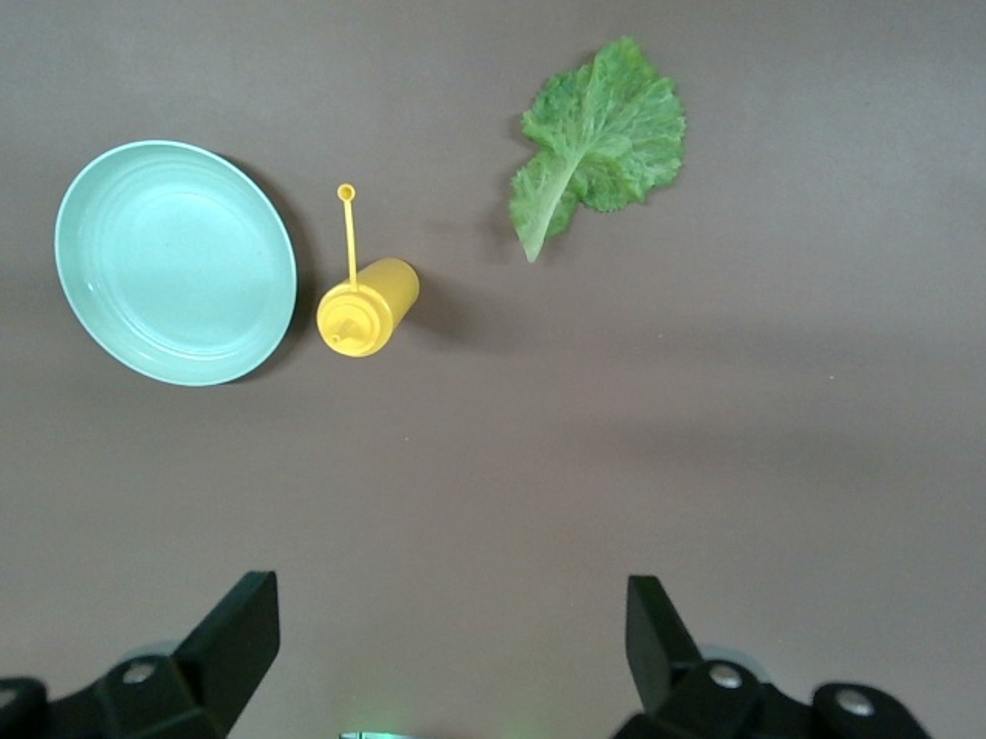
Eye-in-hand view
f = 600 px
1. does the yellow squeeze bottle fall within 500 mm of gripper tips
A: Yes B: No
A
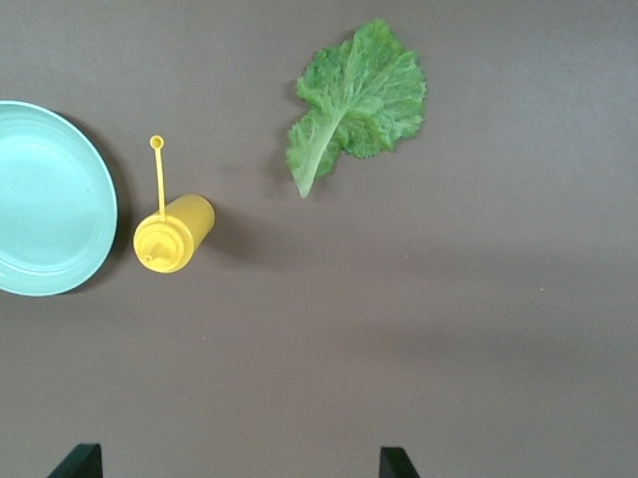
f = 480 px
2. does the yellow squeeze bottle fall within 300 mm of gripper tips
A: Yes B: No
A
